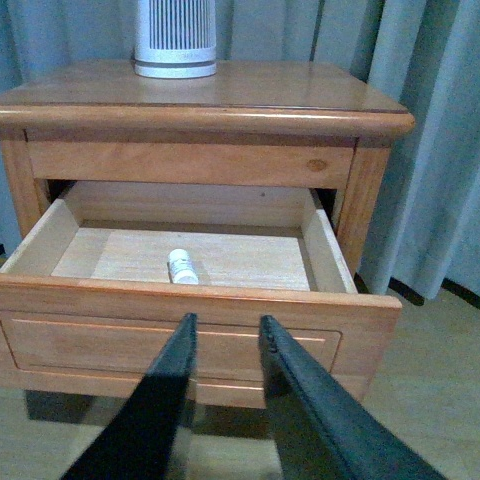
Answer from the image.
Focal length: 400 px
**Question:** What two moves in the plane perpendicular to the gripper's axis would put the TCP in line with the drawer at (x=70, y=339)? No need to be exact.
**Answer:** left: 5 inches; down: 7 inches

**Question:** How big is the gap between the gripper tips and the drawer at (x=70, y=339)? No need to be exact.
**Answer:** ~11 inches

